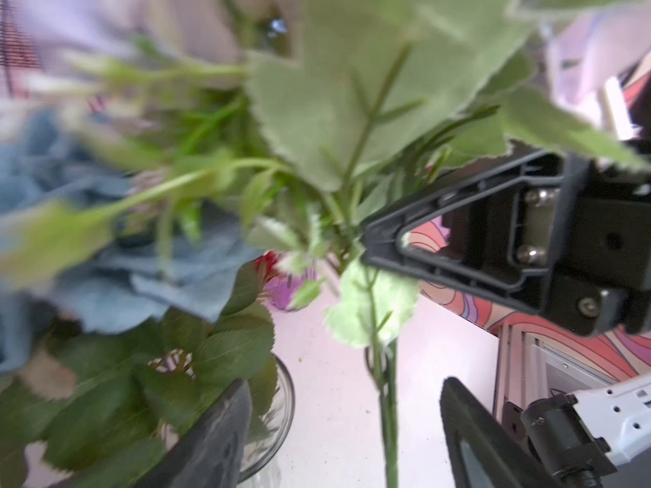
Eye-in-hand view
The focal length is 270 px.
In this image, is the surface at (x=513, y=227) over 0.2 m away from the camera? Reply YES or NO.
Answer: NO
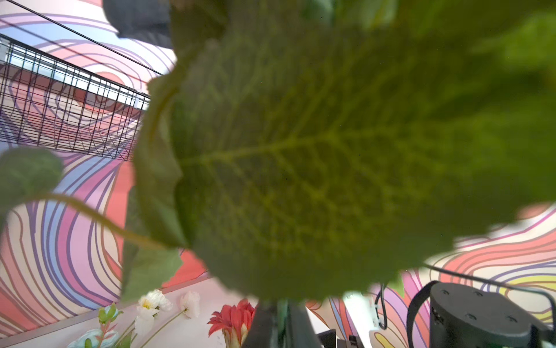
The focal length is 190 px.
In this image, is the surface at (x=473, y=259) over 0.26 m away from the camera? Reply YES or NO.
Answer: YES
